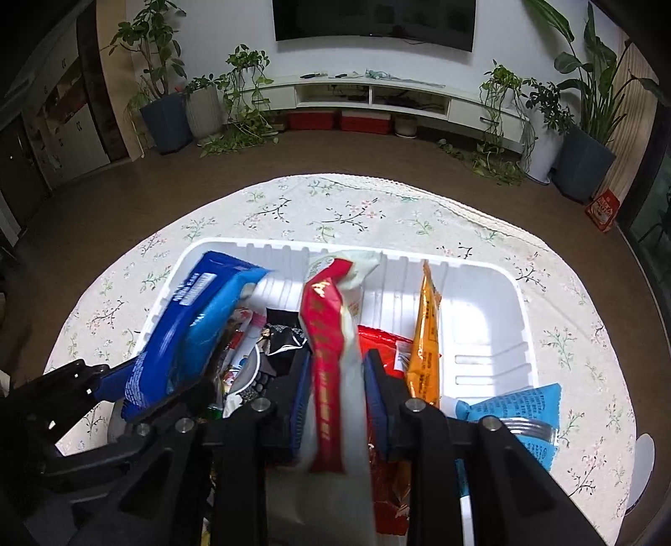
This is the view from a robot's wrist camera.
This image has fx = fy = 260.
Does the surface at (296,439) appear deeper in the image than the surface at (490,338)? Answer yes or no.
No.
Does the surface at (493,101) appear deeper in the image than the surface at (232,347)? Answer yes or no.
Yes.
Does the surface at (422,217) appear deeper in the image than the surface at (534,173)? Answer yes or no.
No.
How far from the camera would you say the surface at (333,218) is in centimeters? Tell me briefly.
In this image, the depth of the surface at (333,218) is roughly 25.3 cm.
how far the surface at (232,347) from the surface at (296,439)
Use centimeters. Tell me briefly.
As the crow flies, the surface at (232,347) to the surface at (296,439) is 10.7 cm.
what's the real distance the surface at (493,101) to the surface at (422,217)
Use centimeters. Tell me briefly.
A string stretched from the surface at (493,101) to the surface at (422,217) would measure 155.6 cm.
Say how far the surface at (490,338) is from the surface at (333,218). Use centimeters. Tell me briefly.
The distance from the surface at (490,338) to the surface at (333,218) is 18.3 cm.
